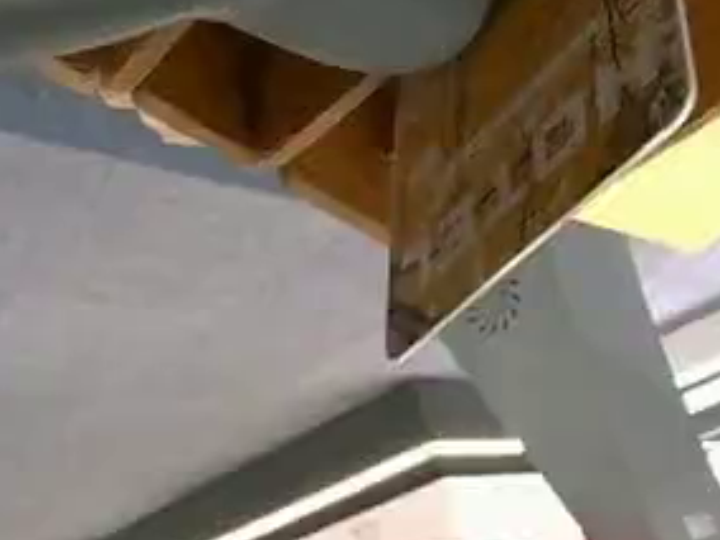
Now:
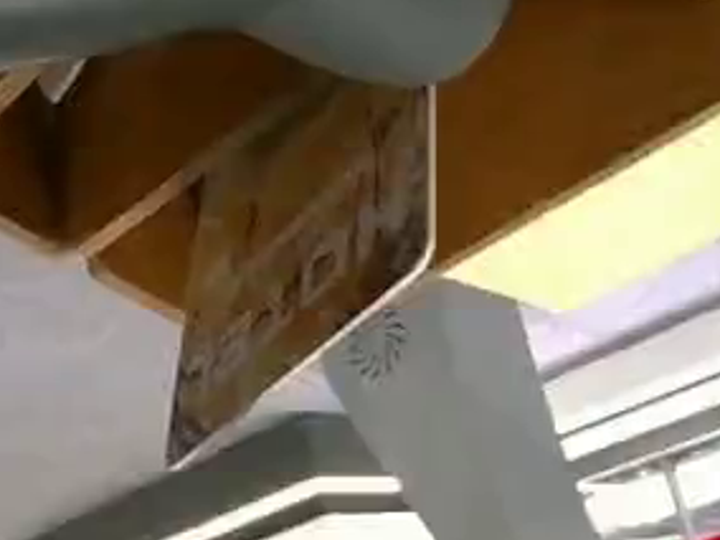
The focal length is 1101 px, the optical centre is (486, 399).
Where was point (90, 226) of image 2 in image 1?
[283, 133]
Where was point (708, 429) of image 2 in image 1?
out of view
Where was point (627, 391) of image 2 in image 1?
out of view
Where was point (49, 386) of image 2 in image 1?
[168, 358]
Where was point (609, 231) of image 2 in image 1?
out of view
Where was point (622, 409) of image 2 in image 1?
out of view
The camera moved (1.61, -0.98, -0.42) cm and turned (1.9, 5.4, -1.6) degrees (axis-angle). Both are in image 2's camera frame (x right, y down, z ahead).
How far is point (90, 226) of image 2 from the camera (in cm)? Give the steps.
Same point in image 1: (283, 133)
Lens distortion: small
Without the rotation = (283, 133) rotated by (-1.9, -5.4, 1.6) degrees = (183, 159)
Disparity in x = 183 − 90 = 93 px
Pixels from centre = 183 − 486 = -303 px
Depth = (focal length × move right − pixels from centre × move ahead) / disparity = (1101 × 1.61 − (-303) × (-0.42)) / 93 = (1772.61 − 127.26) / 93 = 1645.35 / 93 = 17.7 cm
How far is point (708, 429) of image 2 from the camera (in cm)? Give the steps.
Same point in image 1: out of view, so can't triangulate
Depth ≈ 345.1 cm
